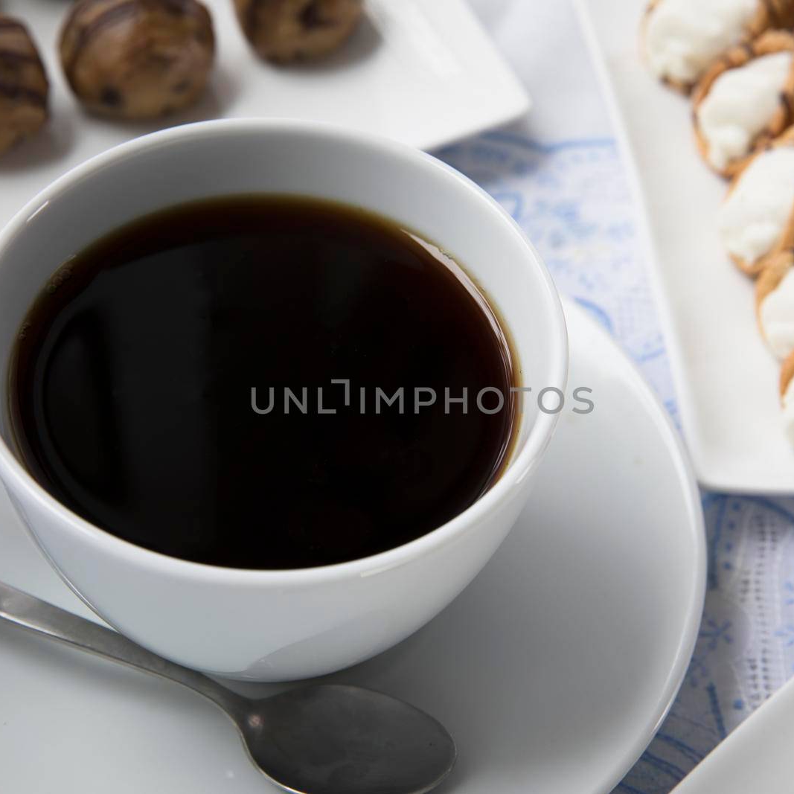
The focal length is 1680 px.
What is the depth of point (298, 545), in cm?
26.9
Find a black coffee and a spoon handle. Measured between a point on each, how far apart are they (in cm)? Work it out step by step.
Black coffee: at (253, 386), depth ≈ 28.6 cm
Spoon handle: at (16, 606), depth ≈ 28.1 cm
Gap across the image ≈ 5.4 cm
Depth gap = 28.6 − 28.1 = 0.5 cm
Total distance = √(gap across the image² + depth gap²) = √(5.4² + 0.5²) = 5.4 cm
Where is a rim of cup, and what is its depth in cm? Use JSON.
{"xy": [219, 571], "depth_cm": 24.0}
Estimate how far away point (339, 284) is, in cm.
30.3
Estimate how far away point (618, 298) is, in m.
0.398
